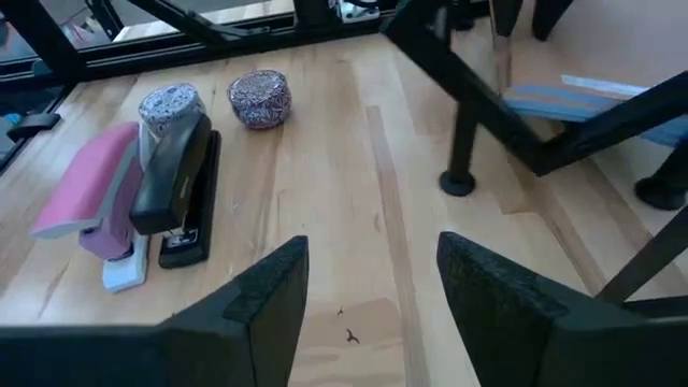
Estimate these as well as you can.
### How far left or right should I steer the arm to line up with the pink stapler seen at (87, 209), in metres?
Left 0.176 metres

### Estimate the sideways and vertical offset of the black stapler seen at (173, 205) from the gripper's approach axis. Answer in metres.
Left 0.127 metres / down 0.037 metres

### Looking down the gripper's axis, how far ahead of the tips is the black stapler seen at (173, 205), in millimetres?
126 millimetres

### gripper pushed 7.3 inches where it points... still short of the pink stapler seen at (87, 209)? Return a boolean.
False

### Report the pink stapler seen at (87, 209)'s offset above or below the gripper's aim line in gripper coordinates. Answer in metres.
Down 0.033 metres

